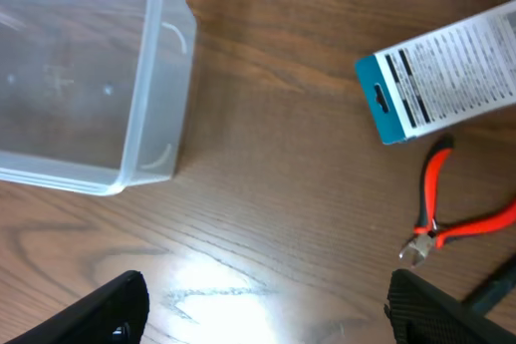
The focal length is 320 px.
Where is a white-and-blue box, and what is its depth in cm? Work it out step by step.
Location: (469, 70)
Opposite edges: (450, 25), (481, 114)
Apparent size = sqrt((481 - 450)^2 + (114 - 25)^2) = 94 px
Actual size ≈ 7.5 cm
Distance = focal length * actual size / apparent size = 320 * 7.5 / 94 = 25.5 cm
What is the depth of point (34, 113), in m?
0.342
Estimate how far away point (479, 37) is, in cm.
25.0
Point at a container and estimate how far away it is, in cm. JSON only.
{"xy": [57, 91], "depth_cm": 33.7}
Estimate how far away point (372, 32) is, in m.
0.285
